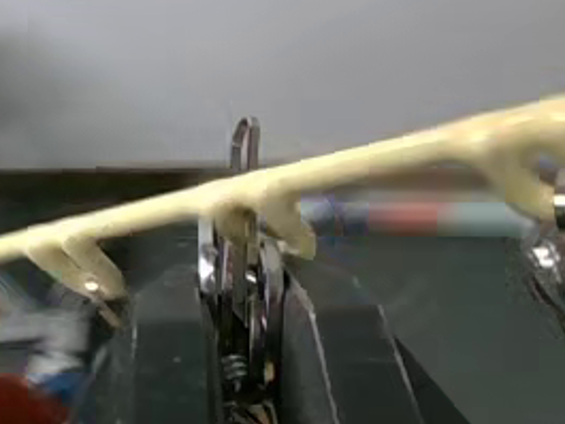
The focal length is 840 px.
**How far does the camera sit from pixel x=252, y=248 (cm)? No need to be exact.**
About 10 cm from the camera.

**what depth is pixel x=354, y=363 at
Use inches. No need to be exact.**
About 3 in.

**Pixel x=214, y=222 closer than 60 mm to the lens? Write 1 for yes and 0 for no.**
0

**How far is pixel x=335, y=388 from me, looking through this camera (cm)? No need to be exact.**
It's roughly 7 cm from the lens.

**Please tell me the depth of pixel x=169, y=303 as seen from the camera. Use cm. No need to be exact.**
Its depth is about 8 cm.

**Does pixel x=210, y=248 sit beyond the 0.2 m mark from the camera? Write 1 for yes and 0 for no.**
0

